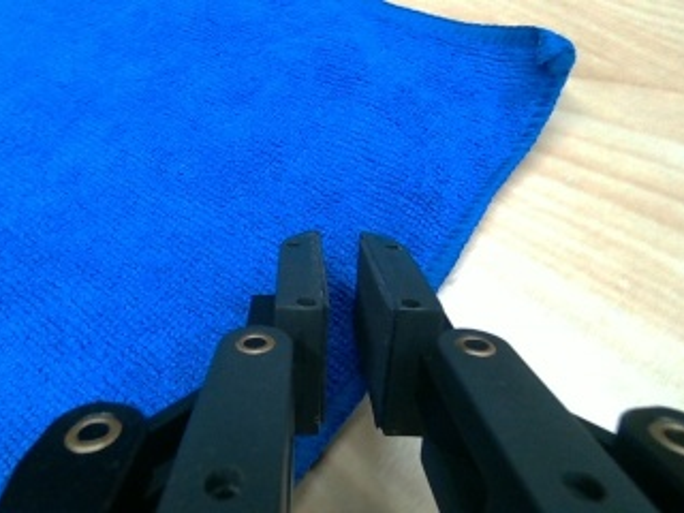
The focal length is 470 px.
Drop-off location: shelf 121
Q: What's the camera depth reading for point (338, 35)? Report lengths in mm. A rough figure will do.
A: 164 millimeters
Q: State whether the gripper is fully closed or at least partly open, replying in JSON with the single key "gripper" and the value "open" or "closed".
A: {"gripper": "open"}
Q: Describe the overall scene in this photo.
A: A black two-fingered gripper reaches in from the bottom of the view, over a bright blue cloth with a stitched edge. The cloth lies on a pale surface with a wood-grain pattern, which shows on the right side.
Q: need distance point (612, 417) to point (653, 300)
Report lengths in mm. A rough figure will do.
A: 34 millimeters
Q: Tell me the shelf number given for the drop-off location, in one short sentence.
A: The drop-off location is shelf 121.
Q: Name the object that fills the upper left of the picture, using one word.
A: Cloth
Q: Range to the cloth at (95, 137)? Report lengths in mm. A rough figure will do.
A: 143 millimeters
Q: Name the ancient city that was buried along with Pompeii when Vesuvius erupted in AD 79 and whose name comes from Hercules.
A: Herculaneum
